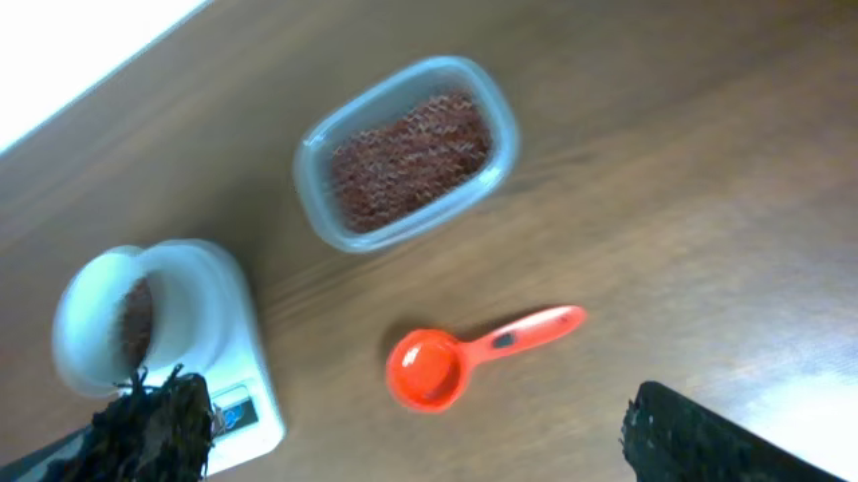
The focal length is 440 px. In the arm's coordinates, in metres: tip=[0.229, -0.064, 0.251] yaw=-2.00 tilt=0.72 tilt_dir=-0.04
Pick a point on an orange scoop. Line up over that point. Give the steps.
Orange scoop: at (433, 360)
Where the gripper would land: (532, 357)
Error right in the image ≈ -0.074 m
Error up in the image ≈ -0.003 m
Image right, in the arm's axes = (cos(yaw), sin(yaw)) = (cos(-2.00), sin(-2.00)) = (-0.416, -0.909)
Image up, in the arm's axes = (-sin(yaw), cos(yaw)) = (0.909, -0.416)
Move = error right × image right + error up × image up = -0.074 × (-0.416, -0.909) + (-0.003) × (0.909, -0.416) = (0.028, 0.069) m
New position = tip + move = (0.229, -0.064) + (0.028, 0.069) = (0.257, 0.005) m
Length of the move = √(0.028² + 0.069²) = 0.074 m
Lined up to begin with (within 0.02 m)? 0.074 ≥ 0.02, so no
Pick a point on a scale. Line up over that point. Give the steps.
Scale: at (204, 334)
Where the gripper would land: (532, 357)
Error right in the image ≈ -0.286 m
Error up in the image ≈ 0.017 m
Image right, in the arm's axes = (cos(yaw), sin(yaw)) = (cos(-2.00), sin(-2.00)) = (-0.416, -0.909)
Image up, in the arm's axes = (-sin(yaw), cos(yaw)) = (0.909, -0.416)
Move = error right × image right + error up × image up = -0.286 × (-0.416, -0.909) + 0.017 × (0.909, -0.416) = (0.134, 0.253) m
New position = tip + move = (0.229, -0.064) + (0.134, 0.253) = (0.363, 0.189) m
Length of the move = √(0.134² + 0.253²) = 0.286 m
Lined up to begin with (within 0.02 m)? 0.286 ≥ 0.02, so no
